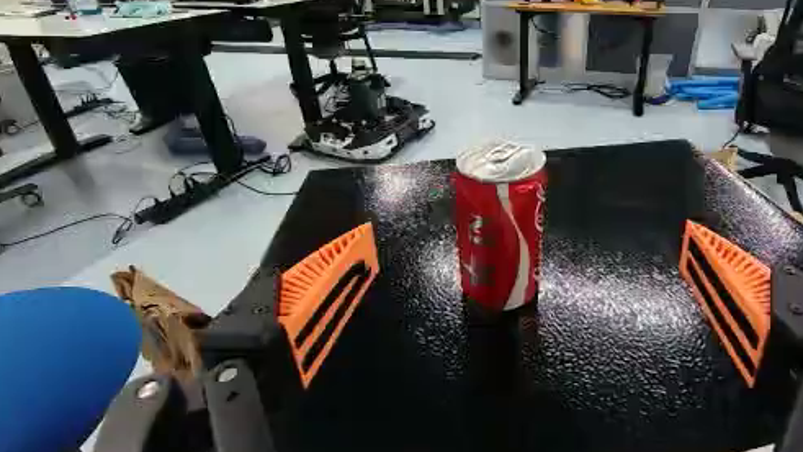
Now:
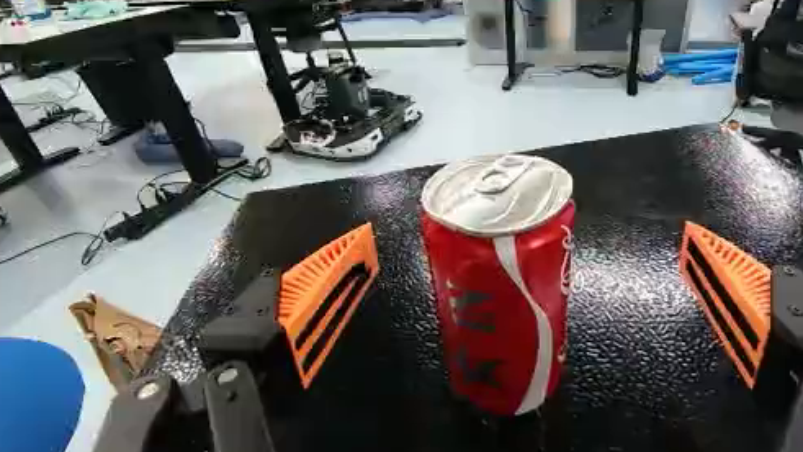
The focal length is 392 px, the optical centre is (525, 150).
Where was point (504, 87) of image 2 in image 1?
[515, 102]
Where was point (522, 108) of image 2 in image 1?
[531, 122]
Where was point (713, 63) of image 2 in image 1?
[719, 89]
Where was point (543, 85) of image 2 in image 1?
[553, 102]
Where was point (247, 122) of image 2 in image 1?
[271, 121]
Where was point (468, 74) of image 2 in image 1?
[481, 87]
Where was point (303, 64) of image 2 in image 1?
[326, 70]
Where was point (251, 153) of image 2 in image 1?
[273, 150]
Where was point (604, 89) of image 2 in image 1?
[611, 108]
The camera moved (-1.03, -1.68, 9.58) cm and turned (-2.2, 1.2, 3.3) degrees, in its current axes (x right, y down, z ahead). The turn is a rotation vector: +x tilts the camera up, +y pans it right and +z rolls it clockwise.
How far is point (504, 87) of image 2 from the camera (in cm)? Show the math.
Same point in image 1: (515, 102)
Lens distortion: small
Corrected for the turn = (515, 102) rotated by (2.2, -1.2, -3.3) degrees = (504, 88)
Shift in y = 88 - 87 = 1 px, too small to triangulate
Estimated depth ≈ 282.6 cm
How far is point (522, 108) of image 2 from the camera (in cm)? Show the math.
Same point in image 1: (531, 122)
Lens distortion: small
Corrected for the turn = (531, 122) rotated by (2.2, -1.2, -3.3) degrees = (521, 107)
Shift in x = 521 - 522 = -1 px, too small to triangulate
Estimated depth ≈ 252.7 cm
